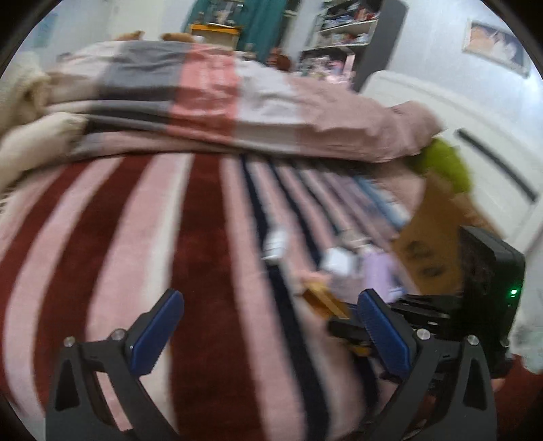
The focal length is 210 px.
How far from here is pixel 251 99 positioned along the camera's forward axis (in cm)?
44.4

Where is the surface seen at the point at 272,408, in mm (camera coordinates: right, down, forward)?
(2, 149, 126)

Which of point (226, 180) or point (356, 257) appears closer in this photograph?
point (356, 257)

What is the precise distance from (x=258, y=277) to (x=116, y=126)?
0.423 m

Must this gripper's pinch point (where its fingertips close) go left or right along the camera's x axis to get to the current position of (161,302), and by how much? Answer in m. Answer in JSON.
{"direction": "left", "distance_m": 0.054}

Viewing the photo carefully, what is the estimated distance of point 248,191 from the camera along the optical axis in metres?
0.369

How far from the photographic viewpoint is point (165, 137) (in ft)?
1.233

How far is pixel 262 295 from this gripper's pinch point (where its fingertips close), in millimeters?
91

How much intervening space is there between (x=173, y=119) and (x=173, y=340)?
41.4 centimetres

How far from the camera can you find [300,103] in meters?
0.486

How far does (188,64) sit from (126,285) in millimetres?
546

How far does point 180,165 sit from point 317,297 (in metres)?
0.341

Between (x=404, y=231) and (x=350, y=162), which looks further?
(x=350, y=162)

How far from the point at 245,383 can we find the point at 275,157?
1.718 ft

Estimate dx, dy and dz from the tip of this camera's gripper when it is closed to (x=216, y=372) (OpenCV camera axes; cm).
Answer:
(-4.4, 8.4, 0.8)

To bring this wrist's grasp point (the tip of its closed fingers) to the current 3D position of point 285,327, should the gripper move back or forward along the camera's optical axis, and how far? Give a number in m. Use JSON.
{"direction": "forward", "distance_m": 0.062}

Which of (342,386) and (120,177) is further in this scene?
(120,177)

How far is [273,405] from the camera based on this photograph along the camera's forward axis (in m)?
0.128

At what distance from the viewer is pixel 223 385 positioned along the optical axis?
0.132m

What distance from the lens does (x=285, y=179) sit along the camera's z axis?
455mm

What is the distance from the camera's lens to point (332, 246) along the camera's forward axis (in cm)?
31.7

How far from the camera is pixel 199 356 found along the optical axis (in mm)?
145

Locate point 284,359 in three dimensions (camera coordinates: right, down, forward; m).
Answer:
(0.014, 0.120, 0.165)

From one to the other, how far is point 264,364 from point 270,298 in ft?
0.245

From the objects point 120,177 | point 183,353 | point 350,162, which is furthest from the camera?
point 350,162

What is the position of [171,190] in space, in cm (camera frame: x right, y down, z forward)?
(-15.6, -6.1, 30.1)

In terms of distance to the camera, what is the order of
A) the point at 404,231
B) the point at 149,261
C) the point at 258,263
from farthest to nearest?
the point at 404,231 → the point at 258,263 → the point at 149,261
